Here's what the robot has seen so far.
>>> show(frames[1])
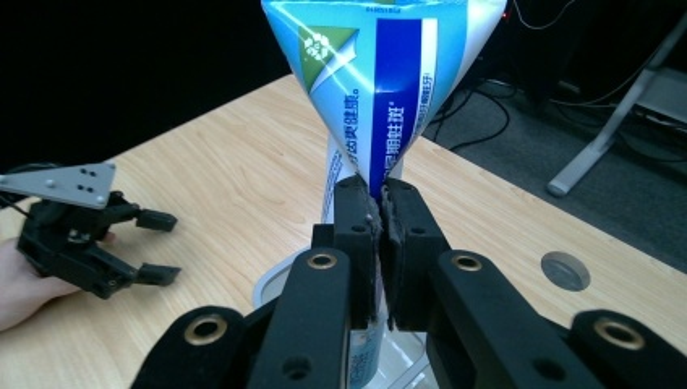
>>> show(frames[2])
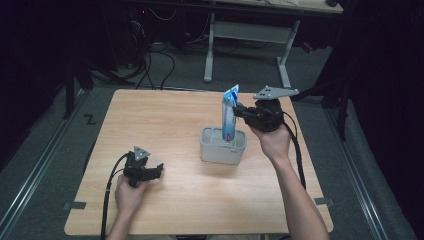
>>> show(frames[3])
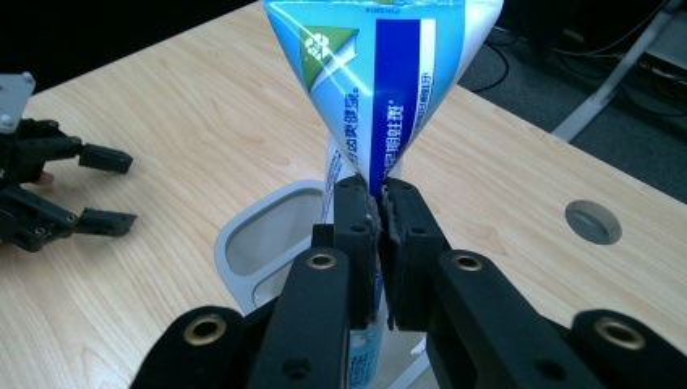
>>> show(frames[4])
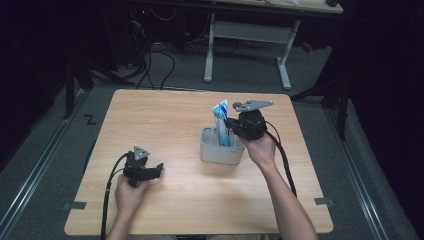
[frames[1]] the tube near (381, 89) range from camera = 0.083 m
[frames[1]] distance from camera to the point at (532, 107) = 1.675 m
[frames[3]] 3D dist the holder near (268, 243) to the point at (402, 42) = 0.151 m
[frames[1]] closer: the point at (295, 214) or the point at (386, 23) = the point at (386, 23)
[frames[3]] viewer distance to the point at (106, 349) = 0.249 m
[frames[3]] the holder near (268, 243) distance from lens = 0.205 m
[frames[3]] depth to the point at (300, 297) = 0.061 m
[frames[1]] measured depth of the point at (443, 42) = 0.081 m
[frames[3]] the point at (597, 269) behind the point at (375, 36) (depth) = 0.217 m
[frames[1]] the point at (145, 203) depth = 0.443 m
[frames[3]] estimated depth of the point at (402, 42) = 0.080 m
